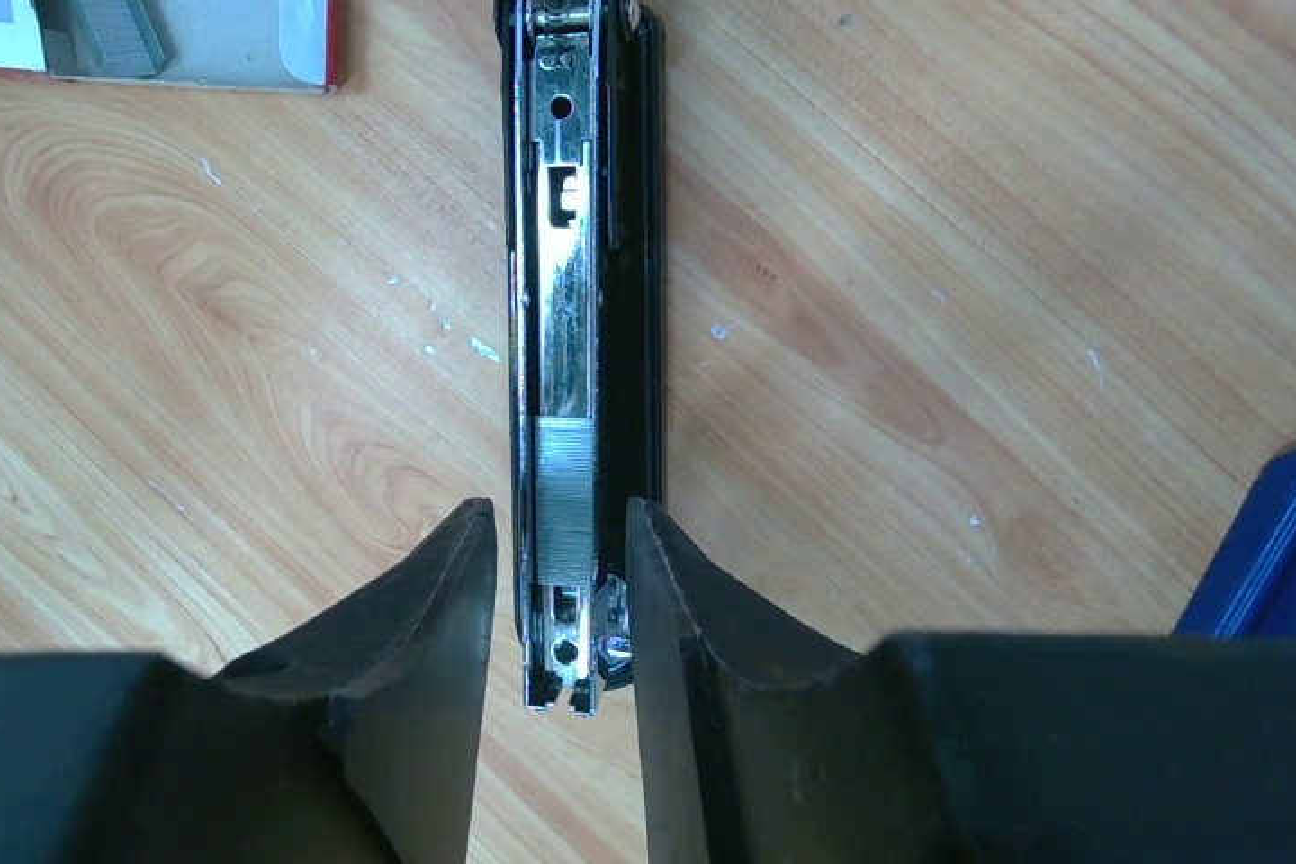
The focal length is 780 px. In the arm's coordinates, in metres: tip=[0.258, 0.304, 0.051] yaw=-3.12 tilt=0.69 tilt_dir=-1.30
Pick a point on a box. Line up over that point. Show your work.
Box: pixel (251, 44)
Spot straight below the gripper: (535, 512)
Gap right in the image ≈ -0.071 m
Gap up in the image ≈ 0.098 m
Image right, in the arm's axes = (cos(yaw), sin(yaw)) = (cos(-3.12), sin(-3.12)) = (-1.000, -0.022)
Image up, in the arm's axes = (-sin(yaw), cos(yaw)) = (0.022, -1.000)
Move = gap right × image right + gap up × image up = -0.071 × (-1.000, -0.022) + 0.098 × (0.022, -1.000) = (0.073, -0.096) m
New position = tip + move = (0.258, 0.304) + (0.073, -0.096) = (0.331, 0.208) m
Length of the move = √(0.073² + (-0.096)²) = 0.121 m
Lined up before moving (within 0.02 m)? 0.121 ≥ 0.02, so no
